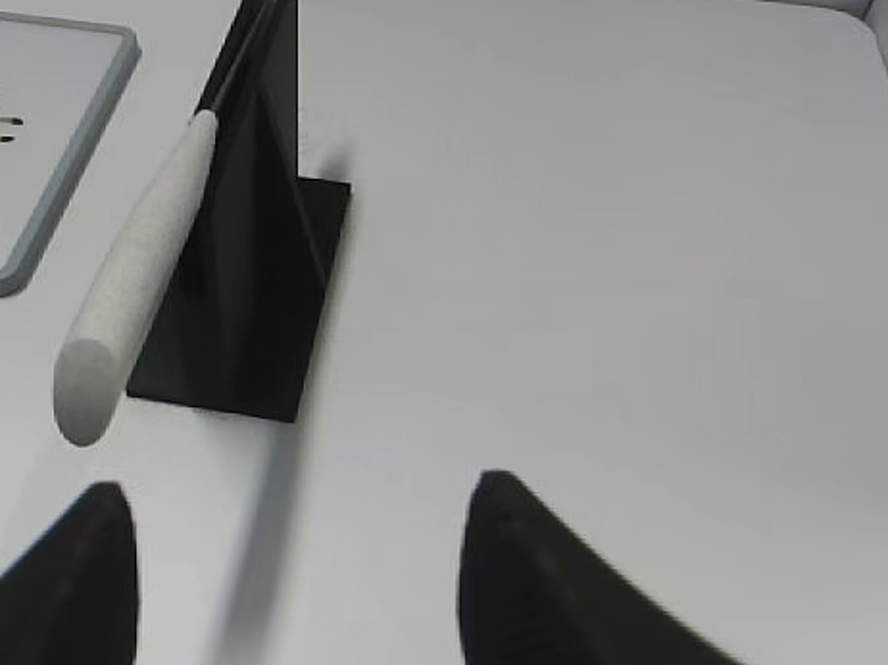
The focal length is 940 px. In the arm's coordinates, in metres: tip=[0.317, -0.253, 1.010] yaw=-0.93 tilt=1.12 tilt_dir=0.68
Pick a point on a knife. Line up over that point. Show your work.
Knife: at (139, 260)
Going straight down, the gripper lands: below the image
Gap right in the image ≈ -0.051 m
Gap up in the image ≈ 0.142 m
Image right, in the arm's axes = (cos(yaw), sin(yaw)) = (cos(-0.93), sin(-0.93)) = (0.598, -0.802)
Image up, in the arm's axes = (-sin(yaw), cos(yaw)) = (0.802, 0.598)
Move = gap right · image right + gap up · image up = -0.051 · (0.598, -0.802) + 0.142 · (0.802, 0.598) = (0.083, 0.126) m
Goal = tip + move = (0.317, -0.253) + (0.083, 0.126) = (0.400, -0.127) m
Distance to move = √(0.083² + 0.126²) = 0.151 m
Lined up already (within 0.02 m)? 0.151 ≥ 0.02, so no
